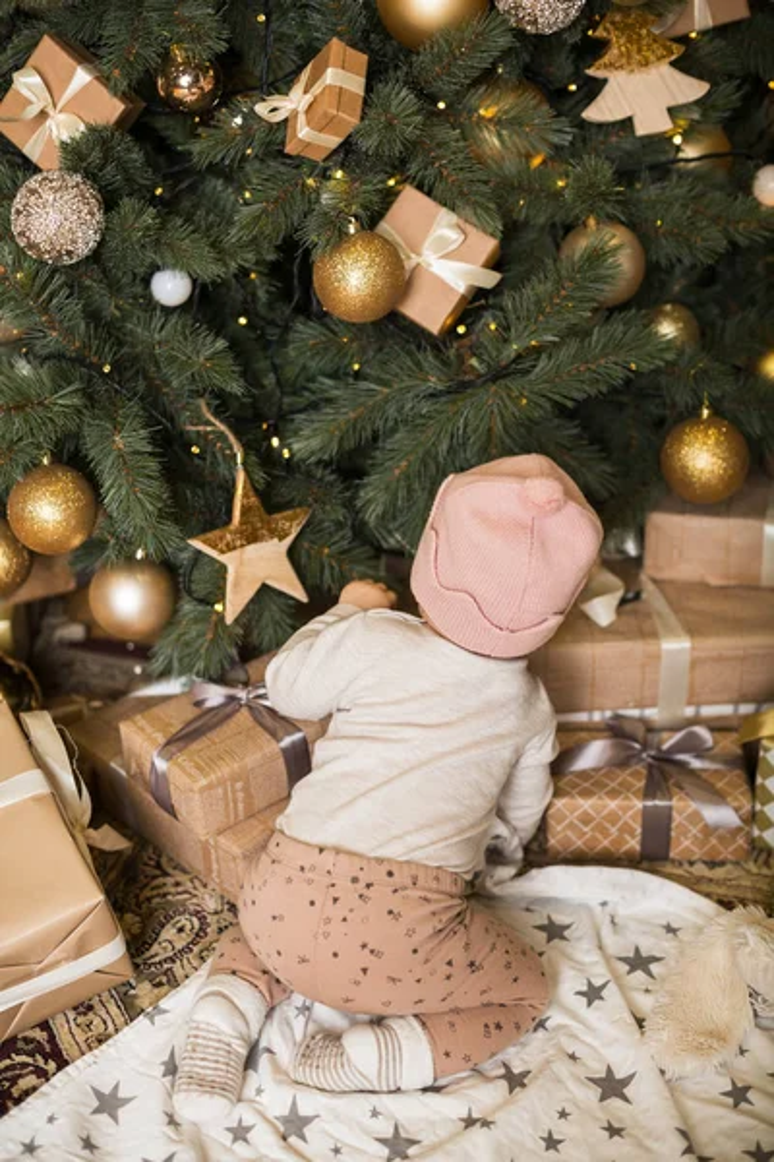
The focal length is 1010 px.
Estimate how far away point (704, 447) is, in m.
1.639
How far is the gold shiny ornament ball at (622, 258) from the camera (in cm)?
152.8
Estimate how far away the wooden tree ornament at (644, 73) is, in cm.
146.3
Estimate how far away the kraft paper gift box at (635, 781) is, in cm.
155.3
